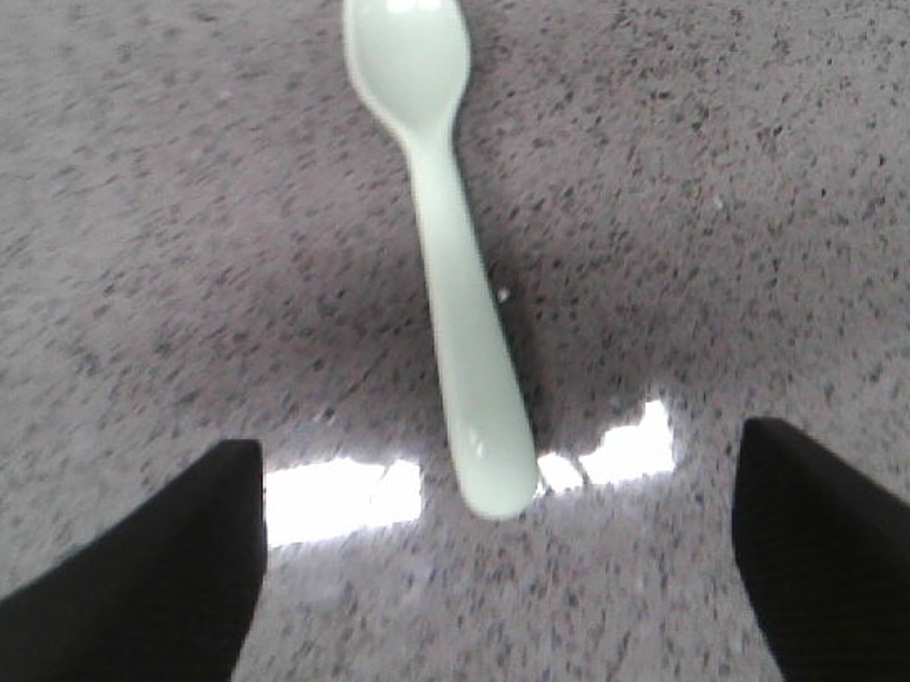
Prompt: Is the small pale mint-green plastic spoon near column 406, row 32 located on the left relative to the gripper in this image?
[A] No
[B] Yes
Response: [B] Yes

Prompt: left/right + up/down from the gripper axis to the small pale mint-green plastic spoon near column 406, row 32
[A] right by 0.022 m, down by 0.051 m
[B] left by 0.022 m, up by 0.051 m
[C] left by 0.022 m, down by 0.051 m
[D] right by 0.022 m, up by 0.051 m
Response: [B] left by 0.022 m, up by 0.051 m

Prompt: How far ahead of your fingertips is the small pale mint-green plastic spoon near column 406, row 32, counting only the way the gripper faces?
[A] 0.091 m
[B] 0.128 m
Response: [B] 0.128 m

